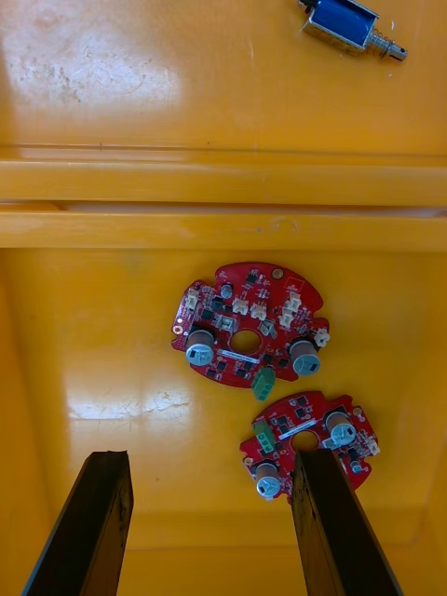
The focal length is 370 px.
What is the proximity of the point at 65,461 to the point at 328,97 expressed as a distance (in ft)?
0.96

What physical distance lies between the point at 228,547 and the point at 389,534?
0.13 metres

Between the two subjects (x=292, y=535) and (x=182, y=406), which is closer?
(x=182, y=406)

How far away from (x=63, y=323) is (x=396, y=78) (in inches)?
9.10

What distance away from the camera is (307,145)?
19.5cm

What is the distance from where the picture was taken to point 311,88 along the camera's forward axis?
186 millimetres

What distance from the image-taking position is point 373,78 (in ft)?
0.61

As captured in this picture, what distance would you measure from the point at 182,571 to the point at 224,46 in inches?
14.42

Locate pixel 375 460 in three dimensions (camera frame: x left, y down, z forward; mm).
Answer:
(-121, 129, 273)

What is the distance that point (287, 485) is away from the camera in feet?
0.86

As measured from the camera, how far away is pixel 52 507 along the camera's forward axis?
280 millimetres

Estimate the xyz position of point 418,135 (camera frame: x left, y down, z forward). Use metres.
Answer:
(-0.110, -0.083, 0.195)

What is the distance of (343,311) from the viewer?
9.00 inches

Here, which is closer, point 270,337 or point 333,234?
point 333,234

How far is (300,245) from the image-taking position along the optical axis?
5.85 inches

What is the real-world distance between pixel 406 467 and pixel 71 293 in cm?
27.4

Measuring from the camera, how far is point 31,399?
24.6cm

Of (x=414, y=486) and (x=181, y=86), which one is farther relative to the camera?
(x=414, y=486)

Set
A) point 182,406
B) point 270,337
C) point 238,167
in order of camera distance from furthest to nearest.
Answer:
point 182,406, point 270,337, point 238,167

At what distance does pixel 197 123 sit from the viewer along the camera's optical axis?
0.19 meters

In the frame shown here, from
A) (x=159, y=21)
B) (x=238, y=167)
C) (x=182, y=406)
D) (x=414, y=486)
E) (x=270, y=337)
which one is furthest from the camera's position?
(x=414, y=486)

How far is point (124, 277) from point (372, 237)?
13.7 centimetres

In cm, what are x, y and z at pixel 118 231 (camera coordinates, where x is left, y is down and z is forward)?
(3.8, -2.3, 14.5)
